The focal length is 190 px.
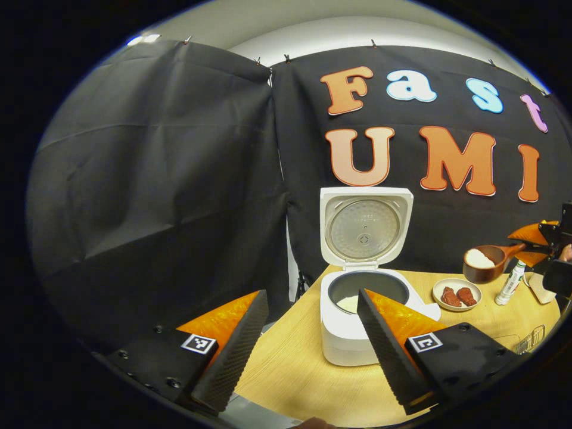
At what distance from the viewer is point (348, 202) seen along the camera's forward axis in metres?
0.434

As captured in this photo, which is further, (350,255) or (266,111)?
(266,111)

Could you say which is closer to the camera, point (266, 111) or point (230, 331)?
point (230, 331)

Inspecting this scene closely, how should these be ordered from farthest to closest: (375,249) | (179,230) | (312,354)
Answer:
(179,230) > (375,249) > (312,354)

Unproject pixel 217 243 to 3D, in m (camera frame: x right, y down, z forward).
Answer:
(-0.282, 0.134, 0.731)

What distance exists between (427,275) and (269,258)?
0.798 metres

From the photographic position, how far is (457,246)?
0.545 metres

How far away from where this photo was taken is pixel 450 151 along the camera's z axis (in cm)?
50.4

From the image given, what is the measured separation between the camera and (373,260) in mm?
494

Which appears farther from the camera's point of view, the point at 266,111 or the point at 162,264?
the point at 266,111

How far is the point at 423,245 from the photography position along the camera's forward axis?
0.650 m

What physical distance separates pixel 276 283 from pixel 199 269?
553mm

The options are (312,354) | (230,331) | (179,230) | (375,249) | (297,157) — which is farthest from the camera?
(297,157)

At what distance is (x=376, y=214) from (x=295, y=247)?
788 mm

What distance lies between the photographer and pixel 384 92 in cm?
61.7

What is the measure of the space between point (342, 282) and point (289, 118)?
97.9 centimetres

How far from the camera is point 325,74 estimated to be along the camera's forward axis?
0.767 m

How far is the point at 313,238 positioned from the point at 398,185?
1.945 ft

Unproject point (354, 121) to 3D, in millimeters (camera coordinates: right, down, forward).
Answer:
(310, -503, 754)

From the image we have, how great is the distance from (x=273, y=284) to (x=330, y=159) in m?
0.857

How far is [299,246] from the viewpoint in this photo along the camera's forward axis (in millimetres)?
1152

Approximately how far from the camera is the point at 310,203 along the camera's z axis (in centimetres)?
104.5

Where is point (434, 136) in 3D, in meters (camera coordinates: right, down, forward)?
(0.587, -0.371, 0.532)
